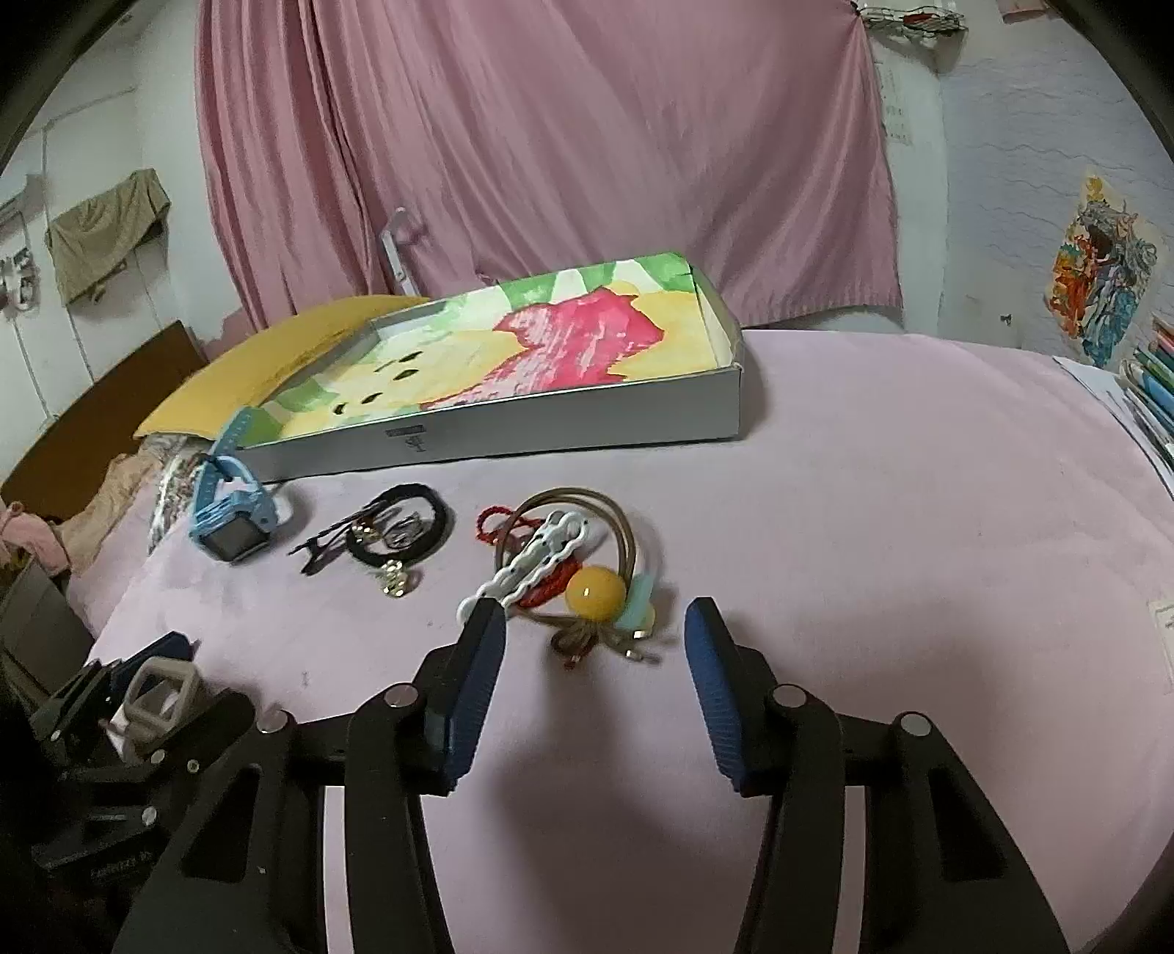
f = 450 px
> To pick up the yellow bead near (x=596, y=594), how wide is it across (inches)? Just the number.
0.7
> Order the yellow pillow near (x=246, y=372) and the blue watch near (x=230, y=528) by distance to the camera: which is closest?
blue watch
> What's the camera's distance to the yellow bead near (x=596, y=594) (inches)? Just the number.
5.1
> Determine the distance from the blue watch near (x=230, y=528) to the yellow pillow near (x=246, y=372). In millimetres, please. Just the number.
563
